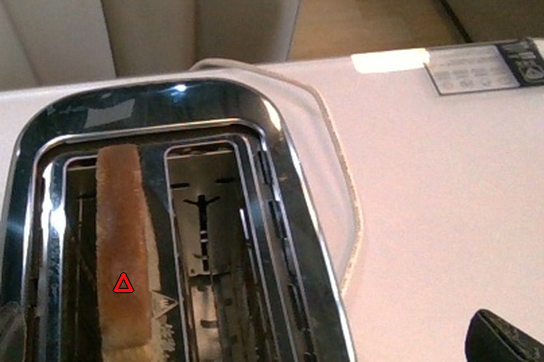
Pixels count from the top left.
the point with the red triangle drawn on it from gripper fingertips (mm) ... 104
